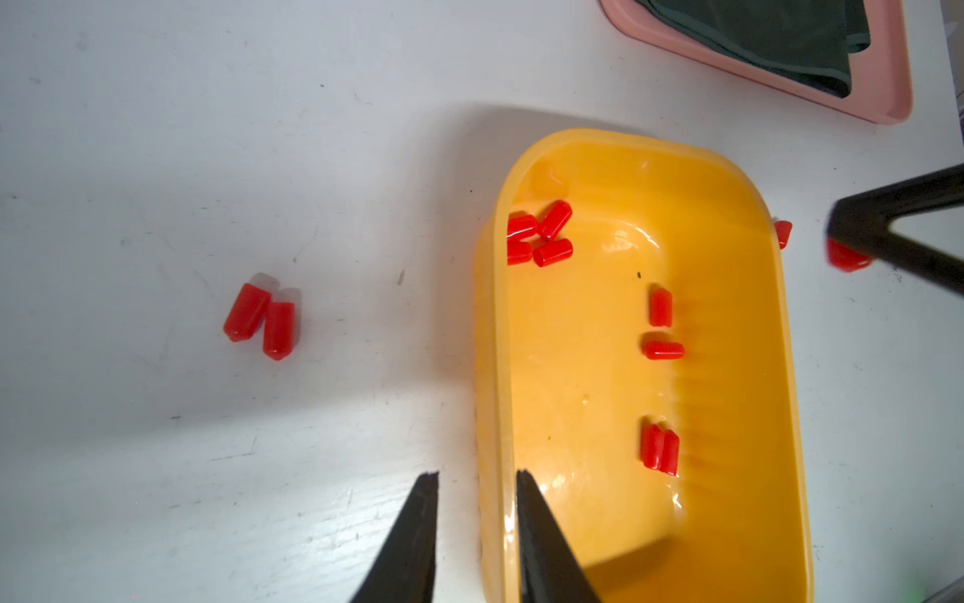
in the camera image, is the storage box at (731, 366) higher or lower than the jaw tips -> higher
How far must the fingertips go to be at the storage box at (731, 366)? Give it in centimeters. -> 17.9
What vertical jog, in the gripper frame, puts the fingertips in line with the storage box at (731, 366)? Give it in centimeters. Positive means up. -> -3.4
